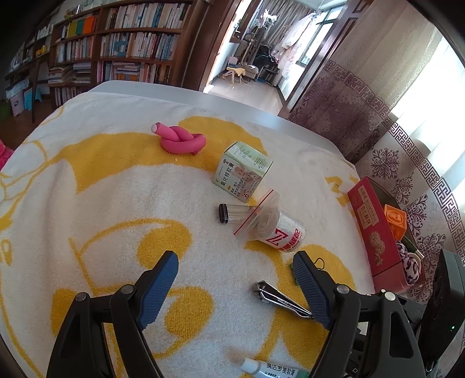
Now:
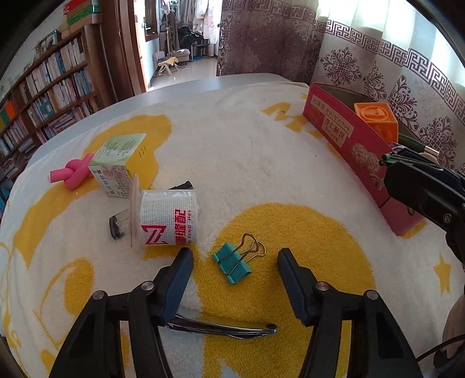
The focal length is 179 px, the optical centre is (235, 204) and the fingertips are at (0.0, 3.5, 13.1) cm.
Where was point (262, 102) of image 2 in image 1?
[326, 171]
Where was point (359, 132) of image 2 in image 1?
[380, 225]
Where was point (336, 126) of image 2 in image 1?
[367, 214]
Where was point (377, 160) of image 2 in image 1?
[384, 246]
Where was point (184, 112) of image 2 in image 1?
[274, 147]
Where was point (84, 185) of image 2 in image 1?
[185, 157]
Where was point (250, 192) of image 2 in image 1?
[313, 235]
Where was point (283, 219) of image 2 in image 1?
[326, 259]
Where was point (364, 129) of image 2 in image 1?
[385, 225]
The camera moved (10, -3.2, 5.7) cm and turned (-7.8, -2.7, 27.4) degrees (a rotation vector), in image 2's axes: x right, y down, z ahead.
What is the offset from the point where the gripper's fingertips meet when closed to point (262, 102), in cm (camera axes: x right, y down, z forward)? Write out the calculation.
Same point in image 1: (326, 171)
Lens distortion: too large to triangulate
Estimated depth ~ 26.7 cm
Right of the camera ~ 4.7 cm
Down from the camera ~ -17.4 cm
From the fingertips = (right, down, depth) - fingertips = (4.7, -17.4, 26.7) - (0.0, 3.5, 13.1) = (4.7, -20.9, 13.6) cm
Between the fingers? no
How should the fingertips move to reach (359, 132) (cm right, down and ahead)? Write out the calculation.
Same point in image 1: (380, 225)
Lens distortion: too large to triangulate
Estimated depth ~ 15.5 cm
Right of the camera ~ 14.1 cm
Down from the camera ~ -8.2 cm
From the fingertips = (right, down, depth) - fingertips = (14.1, -8.2, 15.5) - (0.0, 3.5, 13.1) = (14.1, -11.7, 2.4) cm
Between the fingers? no
